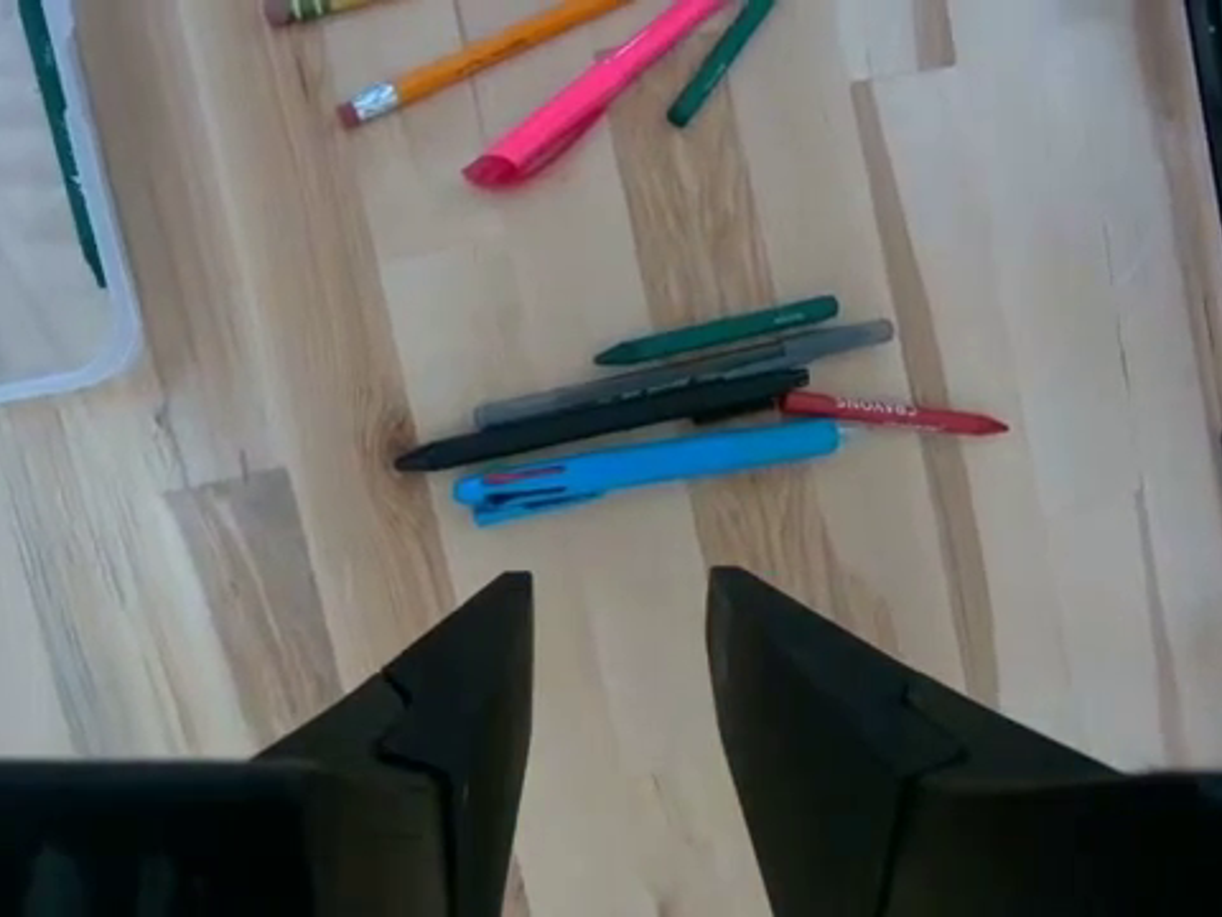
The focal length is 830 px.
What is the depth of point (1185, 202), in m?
0.32
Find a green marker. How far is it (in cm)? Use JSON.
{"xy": [803, 314], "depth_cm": 29.1}
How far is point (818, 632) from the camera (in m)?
0.08
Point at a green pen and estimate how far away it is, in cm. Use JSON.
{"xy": [716, 64], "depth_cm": 28.4}
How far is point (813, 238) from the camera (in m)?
0.29
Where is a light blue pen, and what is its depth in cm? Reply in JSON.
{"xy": [520, 492], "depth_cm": 27.4}
